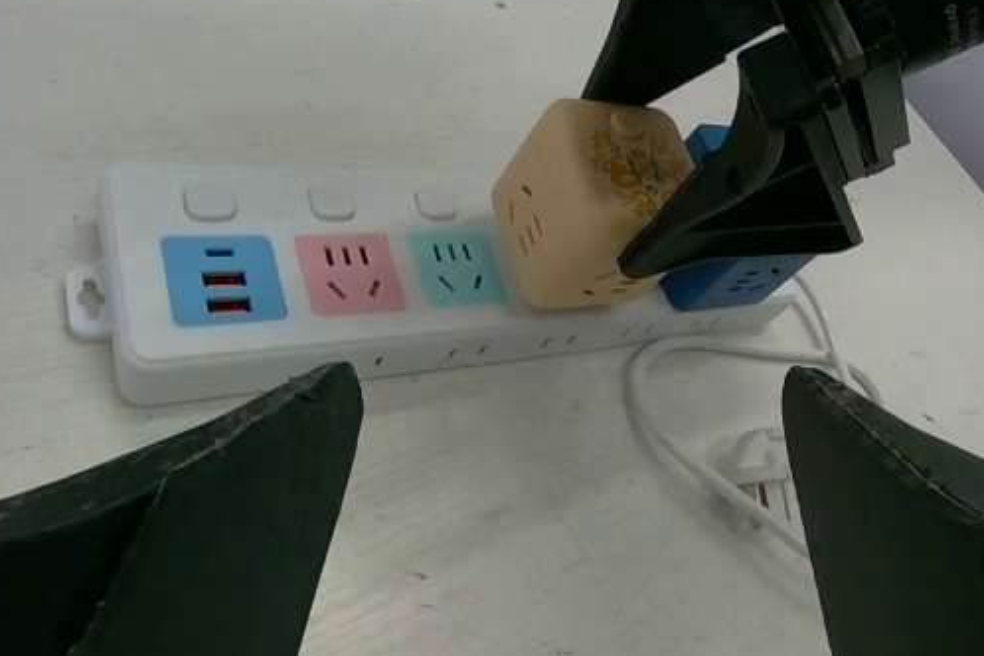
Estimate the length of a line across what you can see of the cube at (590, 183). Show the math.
Physical size ≈ 7.7 cm
Edge pixels: (553, 309), (614, 105)
Apparent size = √((614 − 553)² + (309 − 105)²) = 213 px
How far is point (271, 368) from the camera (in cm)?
24.9
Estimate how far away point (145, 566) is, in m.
0.08
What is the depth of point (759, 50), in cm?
17.3
